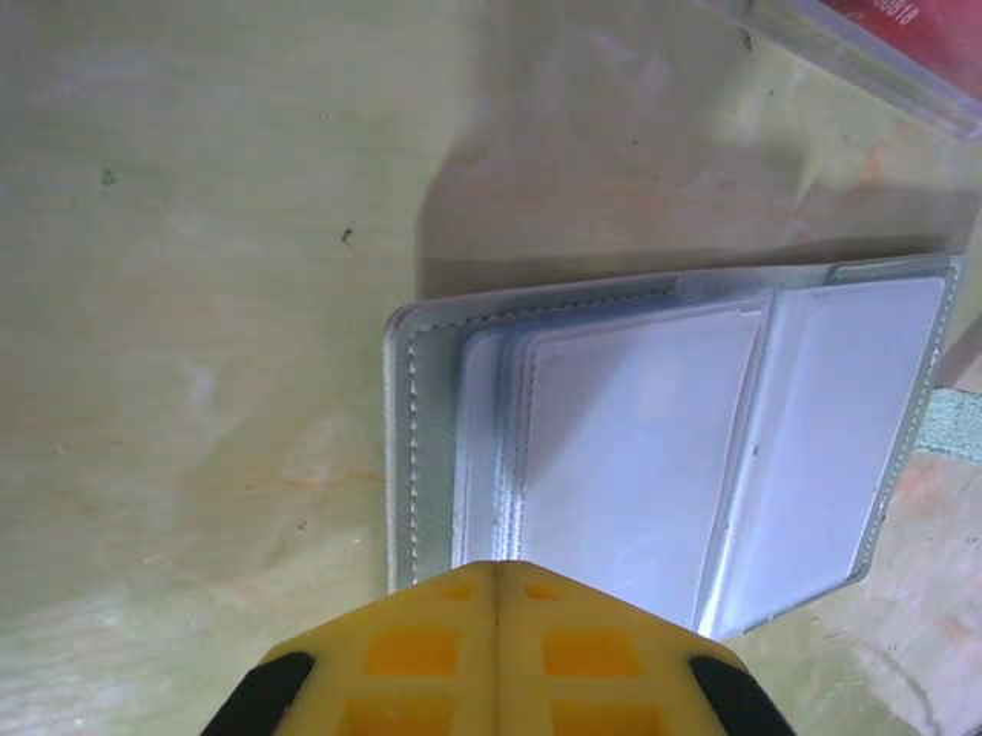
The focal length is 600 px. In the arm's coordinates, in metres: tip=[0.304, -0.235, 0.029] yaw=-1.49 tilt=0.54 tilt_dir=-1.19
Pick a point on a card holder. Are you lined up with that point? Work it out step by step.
Card holder: at (683, 440)
Where the gripper would land: (472, 526)
Gap right in the image ≈ 0.045 m
Gap up in the image ≈ 0.007 m
Image right, in the arm's axes = (cos(yaw), sin(yaw)) = (cos(-1.49), sin(-1.49)) = (0.081, -0.997)
Image up, in the arm's axes = (-sin(yaw), cos(yaw)) = (0.997, 0.081)
Move = gap right × image right + gap up × image up = 0.045 × (0.081, -0.997) + 0.007 × (0.997, 0.081) = (0.011, -0.044) m
New position = tip + move = (0.304, -0.235) + (0.011, -0.044) = (0.315, -0.279) m
Distance to move = √(0.011² + (-0.044)²) = 0.045 m
Lined up (within 0.02 m)? 0.045 ≥ 0.02, so no
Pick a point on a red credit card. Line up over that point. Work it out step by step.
Red credit card: at (939, 31)
Where the gripper would land: (472, 526)
Gap right in the image ≈ 0.093 m
Gap up in the image ≈ 0.081 m
Image right, in the arm's axes = (cos(yaw), sin(yaw)) = (cos(-1.49), sin(-1.49)) = (0.081, -0.997)
Image up, in the arm's axes = (-sin(yaw), cos(yaw)) = (0.997, 0.081)
Move = gap right × image right + gap up × image up = 0.093 × (0.081, -0.997) + 0.081 × (0.997, 0.081) = (0.088, -0.086) m
New position = tip + move = (0.304, -0.235) + (0.088, -0.086) = (0.392, -0.321) m
Distance to move = √(0.088² + (-0.086)²) = 0.123 m
Lined up before moving (within 0.02 m)? 0.123 ≥ 0.02, so no
